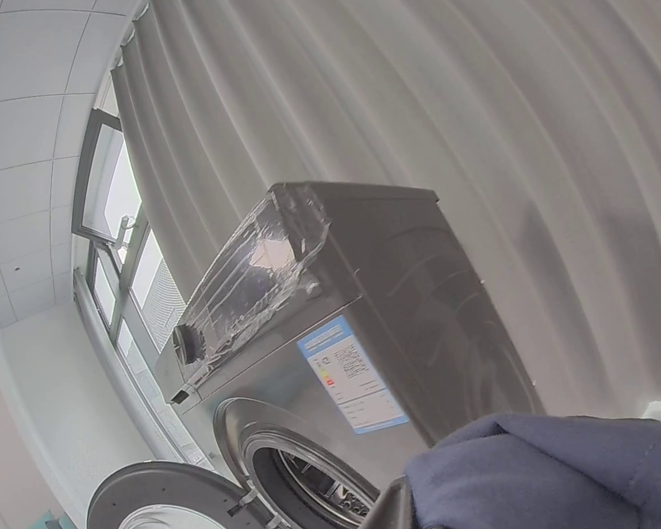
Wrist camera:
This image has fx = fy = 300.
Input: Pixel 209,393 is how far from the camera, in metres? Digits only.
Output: 0.450
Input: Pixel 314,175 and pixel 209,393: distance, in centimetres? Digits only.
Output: 67.5
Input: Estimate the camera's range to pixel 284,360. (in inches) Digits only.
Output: 12.0
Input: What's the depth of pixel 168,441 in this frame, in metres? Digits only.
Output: 3.026
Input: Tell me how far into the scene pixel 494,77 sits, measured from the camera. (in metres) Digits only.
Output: 0.608
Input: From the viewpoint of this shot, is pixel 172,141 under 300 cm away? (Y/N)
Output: Y.
